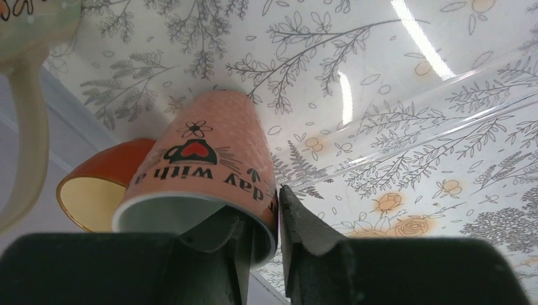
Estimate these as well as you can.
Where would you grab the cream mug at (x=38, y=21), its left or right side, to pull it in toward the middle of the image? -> right
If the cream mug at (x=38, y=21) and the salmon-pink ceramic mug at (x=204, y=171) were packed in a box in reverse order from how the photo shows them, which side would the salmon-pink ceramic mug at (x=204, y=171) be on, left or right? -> left
